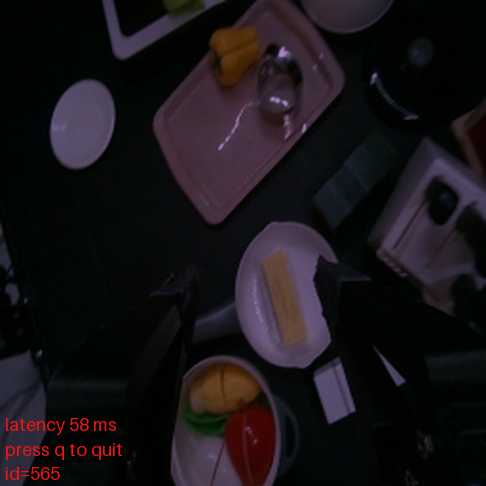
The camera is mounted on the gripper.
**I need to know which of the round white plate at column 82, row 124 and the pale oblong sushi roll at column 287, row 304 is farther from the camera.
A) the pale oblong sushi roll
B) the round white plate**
B

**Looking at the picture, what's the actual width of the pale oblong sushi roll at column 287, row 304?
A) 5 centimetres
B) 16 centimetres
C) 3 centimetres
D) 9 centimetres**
C

